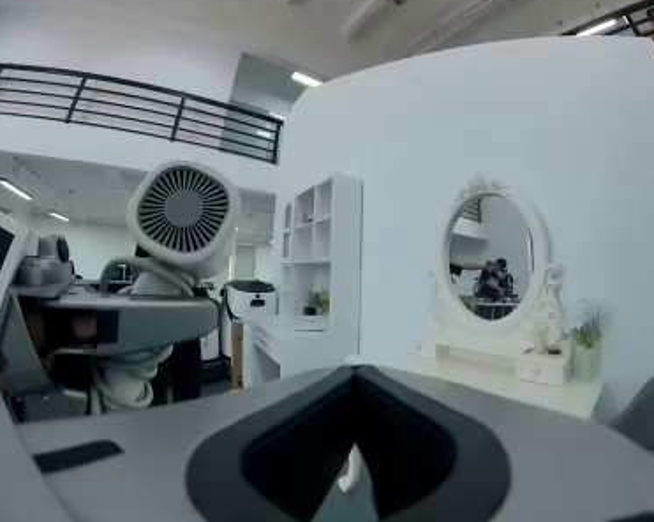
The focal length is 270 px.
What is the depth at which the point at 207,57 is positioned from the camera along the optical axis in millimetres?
3613

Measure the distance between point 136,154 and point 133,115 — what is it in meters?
0.67

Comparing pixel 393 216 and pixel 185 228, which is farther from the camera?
pixel 393 216

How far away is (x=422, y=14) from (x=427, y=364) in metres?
5.64

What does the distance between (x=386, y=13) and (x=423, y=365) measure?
561.0cm

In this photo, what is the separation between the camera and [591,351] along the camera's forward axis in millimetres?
647

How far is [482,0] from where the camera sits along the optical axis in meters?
2.88

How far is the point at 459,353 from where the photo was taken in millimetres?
1138

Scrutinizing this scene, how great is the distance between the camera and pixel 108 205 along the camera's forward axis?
3.40m

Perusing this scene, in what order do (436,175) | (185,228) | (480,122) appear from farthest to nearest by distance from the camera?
1. (436,175)
2. (480,122)
3. (185,228)

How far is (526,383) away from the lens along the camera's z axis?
2.495 ft

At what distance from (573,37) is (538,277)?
1.13 metres

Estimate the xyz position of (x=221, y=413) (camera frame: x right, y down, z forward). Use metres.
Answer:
(-0.031, 0.045, 0.072)

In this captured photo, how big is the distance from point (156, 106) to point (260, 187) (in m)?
2.02

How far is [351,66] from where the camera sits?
4.60 meters

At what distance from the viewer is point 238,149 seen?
394.5 cm

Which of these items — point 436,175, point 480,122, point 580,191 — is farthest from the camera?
point 436,175

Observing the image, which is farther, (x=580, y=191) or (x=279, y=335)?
(x=279, y=335)

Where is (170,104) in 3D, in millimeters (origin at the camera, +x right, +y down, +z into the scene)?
(-2343, -2197, 3243)

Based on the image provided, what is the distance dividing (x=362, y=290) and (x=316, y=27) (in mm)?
5396

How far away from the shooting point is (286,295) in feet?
8.64

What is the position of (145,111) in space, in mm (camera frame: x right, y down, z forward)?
(-2642, -2033, 3102)

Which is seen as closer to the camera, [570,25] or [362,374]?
[362,374]
